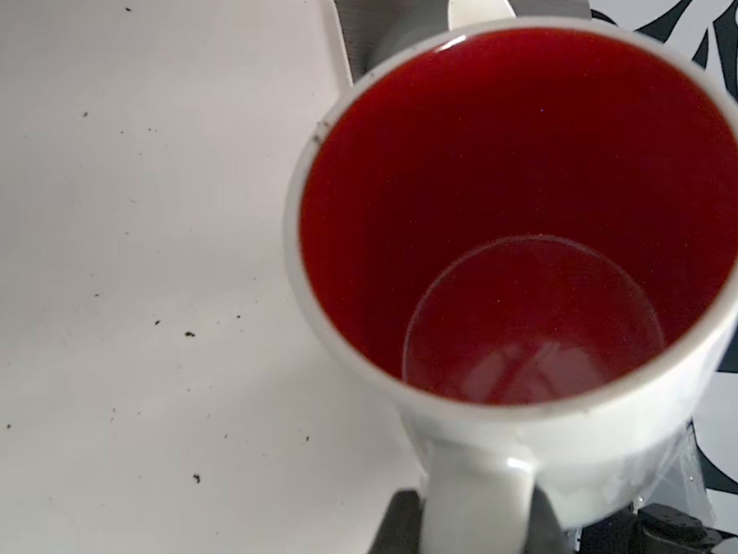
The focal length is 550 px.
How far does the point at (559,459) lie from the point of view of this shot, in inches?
3.2 in
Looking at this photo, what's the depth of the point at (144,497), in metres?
0.314 m
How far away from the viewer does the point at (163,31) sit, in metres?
0.322 m
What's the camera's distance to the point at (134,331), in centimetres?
31.2 cm
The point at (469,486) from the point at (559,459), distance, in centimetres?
1.4 cm
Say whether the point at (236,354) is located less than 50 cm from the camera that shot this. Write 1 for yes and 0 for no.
1
